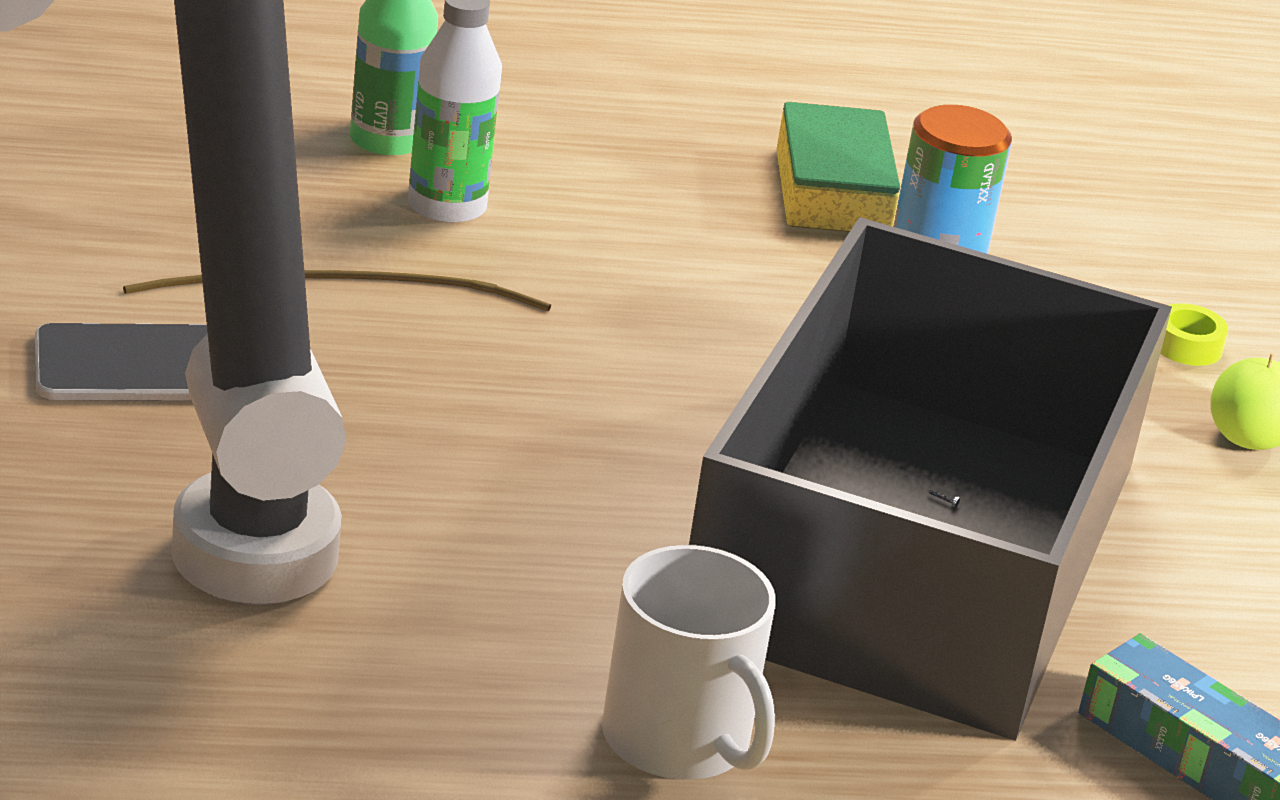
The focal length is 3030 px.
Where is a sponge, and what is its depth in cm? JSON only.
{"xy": [836, 166], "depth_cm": 210.3}
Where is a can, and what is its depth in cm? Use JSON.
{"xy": [954, 175], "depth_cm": 198.2}
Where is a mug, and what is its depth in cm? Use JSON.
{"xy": [689, 678], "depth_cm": 156.1}
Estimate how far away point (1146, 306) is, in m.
1.84
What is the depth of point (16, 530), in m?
1.71
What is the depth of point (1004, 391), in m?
1.90
